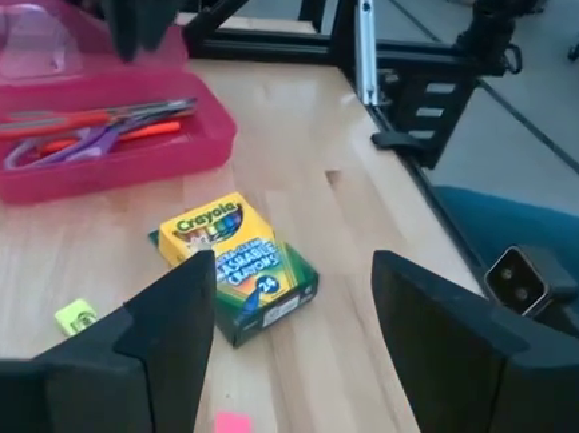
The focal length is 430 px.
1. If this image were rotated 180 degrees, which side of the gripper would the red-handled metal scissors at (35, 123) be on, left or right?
right
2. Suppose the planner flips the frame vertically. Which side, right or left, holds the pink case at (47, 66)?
left
